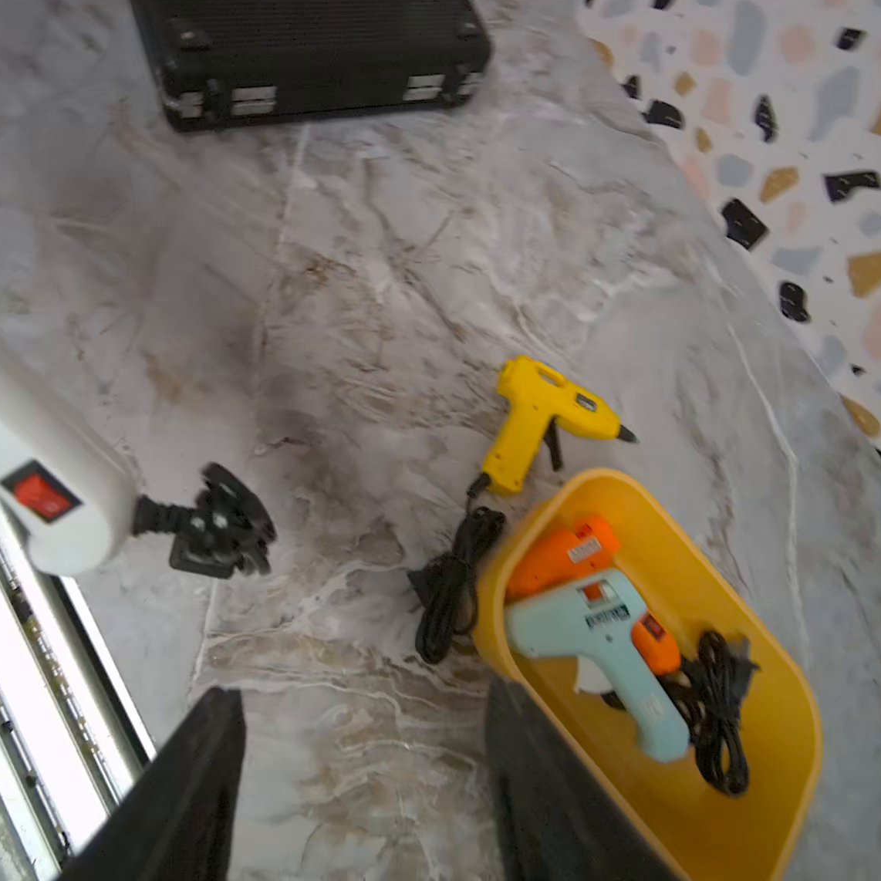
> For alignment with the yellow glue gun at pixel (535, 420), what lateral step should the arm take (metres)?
right: 0.129 metres
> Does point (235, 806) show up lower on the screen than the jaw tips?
yes
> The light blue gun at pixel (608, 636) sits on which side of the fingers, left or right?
right
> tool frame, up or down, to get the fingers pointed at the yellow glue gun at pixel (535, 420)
down
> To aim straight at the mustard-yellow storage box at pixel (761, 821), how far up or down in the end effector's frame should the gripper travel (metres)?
down: 0.291 metres
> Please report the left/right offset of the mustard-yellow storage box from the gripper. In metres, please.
right: 0.260 metres
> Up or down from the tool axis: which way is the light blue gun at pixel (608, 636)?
down
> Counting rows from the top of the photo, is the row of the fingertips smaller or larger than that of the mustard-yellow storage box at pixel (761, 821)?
smaller
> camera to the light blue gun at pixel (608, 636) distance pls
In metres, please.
0.343 metres
